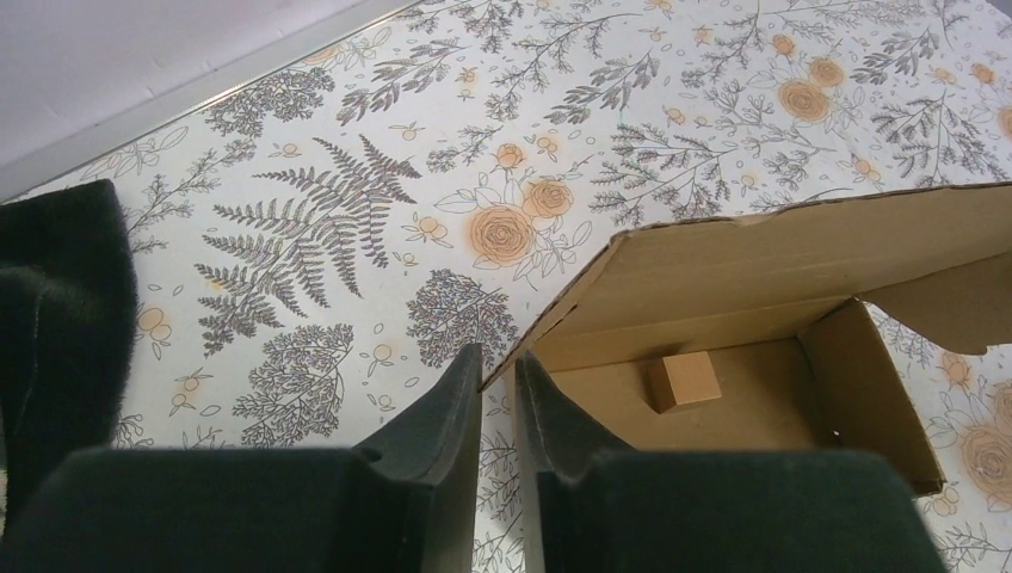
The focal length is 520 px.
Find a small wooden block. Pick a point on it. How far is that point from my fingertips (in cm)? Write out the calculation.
Where the fingertips would meet: pixel (501, 356), depth ≈ 14.9 cm
Small wooden block: pixel (683, 379), depth ≈ 26.0 cm
Forward = object depth - fingertip depth = 26.0 - 14.9 = 11.1 cm
Right of the fingertips ≈ 9.1 cm
Down from the fingertips ≈ 2.5 cm
Straight-line distance = sqrt(forward^2 + right^2 + down^2) = sqrt(11.1^2 + 9.1^2 + 2.5^2) = 14.6 cm
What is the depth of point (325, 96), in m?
0.333
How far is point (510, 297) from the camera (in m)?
0.295
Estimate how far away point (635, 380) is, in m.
0.277
